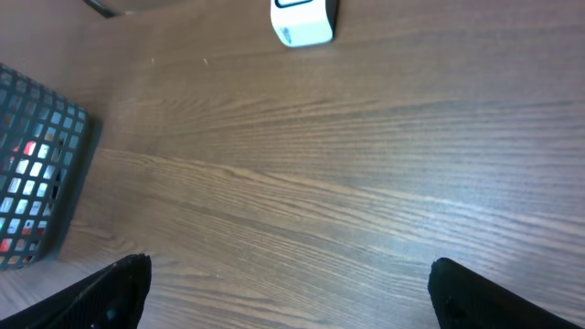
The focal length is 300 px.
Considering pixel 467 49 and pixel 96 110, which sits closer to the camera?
pixel 467 49

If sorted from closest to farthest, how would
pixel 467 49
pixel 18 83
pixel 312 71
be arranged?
pixel 467 49 < pixel 312 71 < pixel 18 83

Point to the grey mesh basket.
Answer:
(37, 164)

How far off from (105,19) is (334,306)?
978 mm

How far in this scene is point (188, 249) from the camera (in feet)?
1.53

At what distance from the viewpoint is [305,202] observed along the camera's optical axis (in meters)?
0.40

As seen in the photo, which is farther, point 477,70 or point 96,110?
point 96,110

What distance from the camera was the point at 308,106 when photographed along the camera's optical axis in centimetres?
44.3

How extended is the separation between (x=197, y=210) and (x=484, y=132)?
413 millimetres

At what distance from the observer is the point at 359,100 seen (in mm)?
408

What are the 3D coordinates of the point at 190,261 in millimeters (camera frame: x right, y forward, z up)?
(-154, 459, -153)

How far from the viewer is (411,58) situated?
391mm

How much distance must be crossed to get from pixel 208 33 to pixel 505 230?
598mm

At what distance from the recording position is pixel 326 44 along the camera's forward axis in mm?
462

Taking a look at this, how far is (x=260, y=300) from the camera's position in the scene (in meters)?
0.39

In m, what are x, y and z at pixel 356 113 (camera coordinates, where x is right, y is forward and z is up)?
(0.090, 0.404, 0.067)

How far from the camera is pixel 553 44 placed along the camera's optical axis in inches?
12.64

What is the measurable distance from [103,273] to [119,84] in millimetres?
767
